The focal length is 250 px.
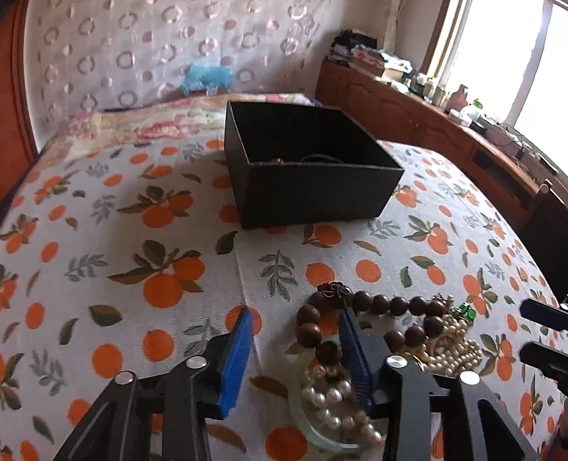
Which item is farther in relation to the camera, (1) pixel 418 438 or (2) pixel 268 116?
(2) pixel 268 116

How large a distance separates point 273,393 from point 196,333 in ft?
0.18

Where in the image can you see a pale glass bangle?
(317, 437)

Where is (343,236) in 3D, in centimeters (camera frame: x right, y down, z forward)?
(4.8, 0.5, 19.9)

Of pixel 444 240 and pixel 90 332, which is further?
pixel 444 240

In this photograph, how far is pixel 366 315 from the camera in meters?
0.15

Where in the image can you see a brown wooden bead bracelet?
(379, 305)

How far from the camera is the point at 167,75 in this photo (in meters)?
1.48

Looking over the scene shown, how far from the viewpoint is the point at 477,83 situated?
3.814ft

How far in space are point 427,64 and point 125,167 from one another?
2082 mm

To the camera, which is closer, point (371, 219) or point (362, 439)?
point (362, 439)

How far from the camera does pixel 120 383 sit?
0.190 feet

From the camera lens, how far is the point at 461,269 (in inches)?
7.85

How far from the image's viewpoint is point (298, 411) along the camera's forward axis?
100 mm

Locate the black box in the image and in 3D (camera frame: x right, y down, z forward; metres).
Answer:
[309,165], at (0.016, -0.041, 0.156)

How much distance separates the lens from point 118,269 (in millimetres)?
143

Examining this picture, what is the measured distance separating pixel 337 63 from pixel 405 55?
22.77 inches

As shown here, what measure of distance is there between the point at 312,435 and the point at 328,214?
6.18 inches

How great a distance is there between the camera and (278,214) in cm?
18.1

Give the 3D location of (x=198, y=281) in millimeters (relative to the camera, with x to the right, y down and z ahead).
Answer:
(-54, 31, 150)
